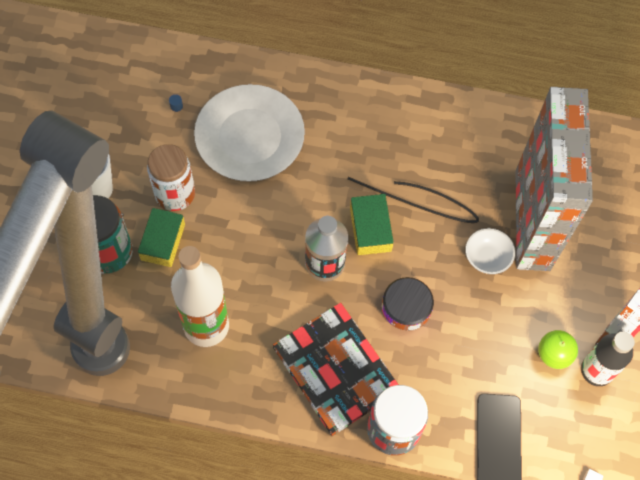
Question: Measure the jar at 397,420 to the can at 407,303, straight line. In m, please. Return JSON.
Answer: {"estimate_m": 0.24}

Question: Which would the camera see as farther away: the spot at 188,17 or the jar at 397,420? Return JSON.
Answer: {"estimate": "spot at 188,17"}

Question: is the spot at 544,87 nearer to camera compared to the can at 407,303
Return JSON.
Answer: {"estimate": false}

Question: Are the camera and the bottle at 200,299 separated by more than 3 m? Return JSON.
Answer: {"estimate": false}

Question: the depth at the spot at 341,361, in m? Return JSON.
Answer: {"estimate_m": 1.71}

Question: In this image, is the spot at 68,193 over 3 m away from the camera? Return JSON.
Answer: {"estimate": false}

Question: Depth difference? the spot at 309,341 vs. the spot at 6,243. In m, please. Return JSON.
Answer: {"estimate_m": 0.51}

